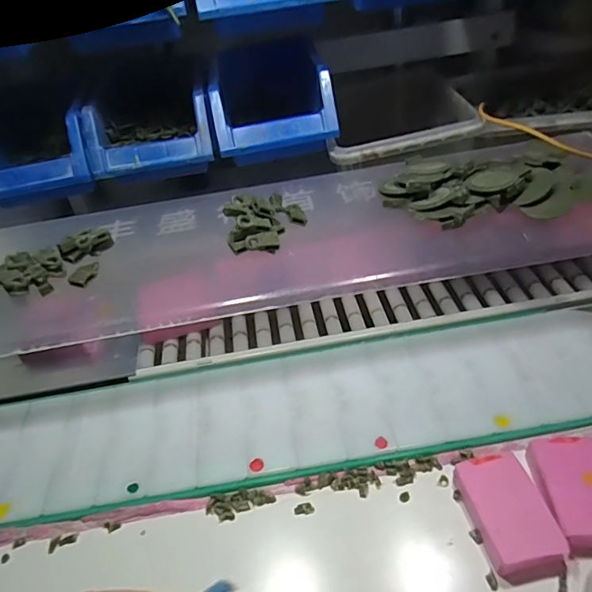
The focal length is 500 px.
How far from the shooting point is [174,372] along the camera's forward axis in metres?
0.46

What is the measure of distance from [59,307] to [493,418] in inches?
15.49

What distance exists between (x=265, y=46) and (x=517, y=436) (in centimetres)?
47.7

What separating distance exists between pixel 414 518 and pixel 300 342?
19.4 cm

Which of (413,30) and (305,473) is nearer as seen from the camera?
(305,473)

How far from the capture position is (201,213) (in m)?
0.52

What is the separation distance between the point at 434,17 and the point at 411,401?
1.694ft

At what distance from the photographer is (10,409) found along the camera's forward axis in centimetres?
45.3

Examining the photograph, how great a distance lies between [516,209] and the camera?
0.44m

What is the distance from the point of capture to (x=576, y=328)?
0.45 meters

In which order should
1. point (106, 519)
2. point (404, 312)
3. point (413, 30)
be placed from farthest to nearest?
point (413, 30) > point (404, 312) > point (106, 519)

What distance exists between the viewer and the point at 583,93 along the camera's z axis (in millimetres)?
619

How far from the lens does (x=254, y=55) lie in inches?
22.46

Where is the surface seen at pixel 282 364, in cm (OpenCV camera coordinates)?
(-1.3, 6.2, 45.5)

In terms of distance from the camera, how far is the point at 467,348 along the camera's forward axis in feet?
1.45

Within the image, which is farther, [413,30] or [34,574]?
[413,30]

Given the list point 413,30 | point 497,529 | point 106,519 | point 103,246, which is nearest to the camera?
point 497,529

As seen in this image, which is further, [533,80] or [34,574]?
[533,80]

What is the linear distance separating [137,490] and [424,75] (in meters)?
0.59

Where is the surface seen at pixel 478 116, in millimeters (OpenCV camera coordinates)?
(185, -182, 509)

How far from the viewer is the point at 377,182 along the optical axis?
488mm

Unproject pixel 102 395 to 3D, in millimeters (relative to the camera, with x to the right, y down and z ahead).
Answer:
(-172, 89, 448)

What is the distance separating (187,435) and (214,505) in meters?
0.06
